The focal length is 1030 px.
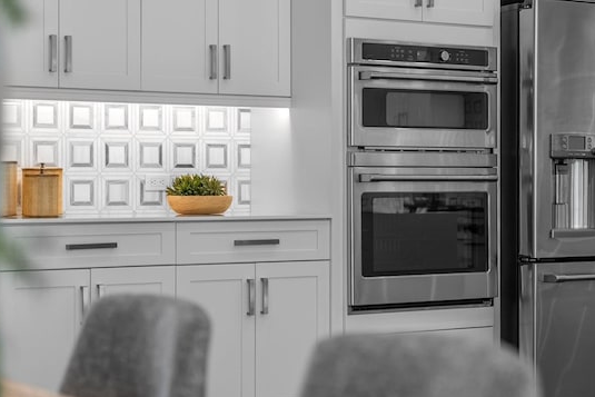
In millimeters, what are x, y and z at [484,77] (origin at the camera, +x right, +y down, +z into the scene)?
(748, -485, 4111)

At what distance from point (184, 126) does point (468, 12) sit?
1270 mm

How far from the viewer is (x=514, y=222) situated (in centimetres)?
424

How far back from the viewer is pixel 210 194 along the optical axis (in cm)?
408

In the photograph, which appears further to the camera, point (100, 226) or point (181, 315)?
point (100, 226)

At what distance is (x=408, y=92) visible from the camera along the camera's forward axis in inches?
157

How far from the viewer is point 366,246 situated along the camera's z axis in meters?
3.92

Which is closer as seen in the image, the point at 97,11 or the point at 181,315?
the point at 181,315

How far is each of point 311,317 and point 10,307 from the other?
111cm

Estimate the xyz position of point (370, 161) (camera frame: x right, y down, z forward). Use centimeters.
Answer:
(28, -14, 391)

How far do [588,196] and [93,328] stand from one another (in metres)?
2.91

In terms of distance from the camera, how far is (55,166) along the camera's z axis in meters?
4.13

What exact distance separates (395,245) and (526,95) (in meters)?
0.82

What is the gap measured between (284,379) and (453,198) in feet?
3.19

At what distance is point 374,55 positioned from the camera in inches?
155

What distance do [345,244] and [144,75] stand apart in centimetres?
102

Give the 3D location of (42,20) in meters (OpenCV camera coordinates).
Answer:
(-0.94, -0.66, 3.81)

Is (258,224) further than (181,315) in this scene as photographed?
Yes

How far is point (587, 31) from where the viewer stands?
4.18 m

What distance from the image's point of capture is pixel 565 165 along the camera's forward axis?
4.15 m

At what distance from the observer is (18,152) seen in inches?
161
